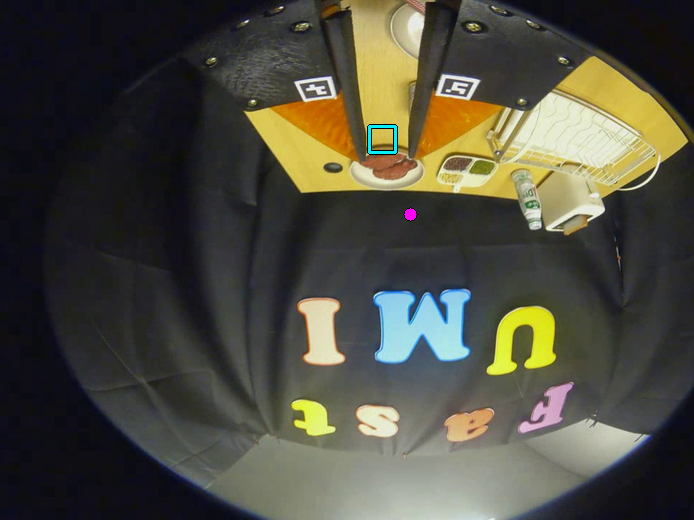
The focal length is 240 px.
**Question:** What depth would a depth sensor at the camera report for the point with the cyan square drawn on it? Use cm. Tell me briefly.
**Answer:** It's roughly 46cm from the lens.

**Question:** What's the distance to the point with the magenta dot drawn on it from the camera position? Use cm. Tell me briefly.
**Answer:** It's 81cm away.

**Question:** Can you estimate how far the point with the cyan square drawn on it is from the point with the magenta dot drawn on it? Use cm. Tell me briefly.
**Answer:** Looks like 40cm.

